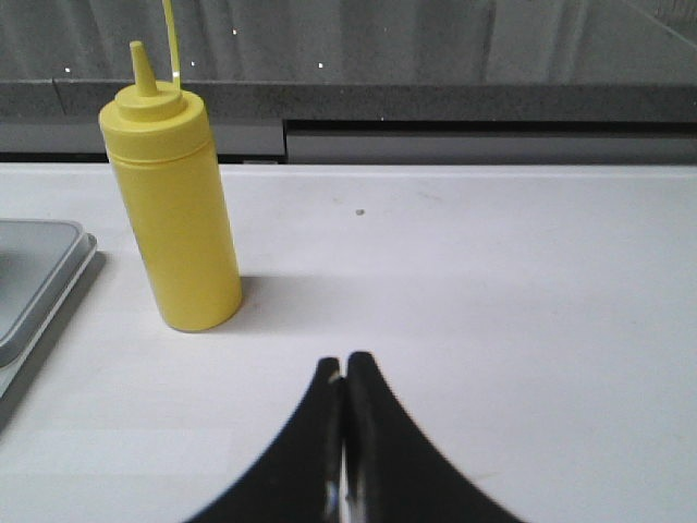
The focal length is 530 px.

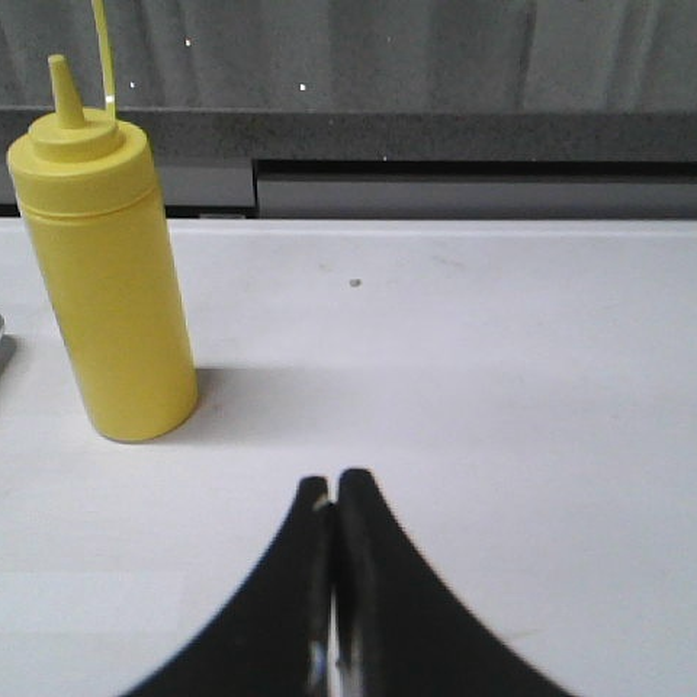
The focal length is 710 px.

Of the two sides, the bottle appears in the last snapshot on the left.
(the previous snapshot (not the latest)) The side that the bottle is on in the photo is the left.
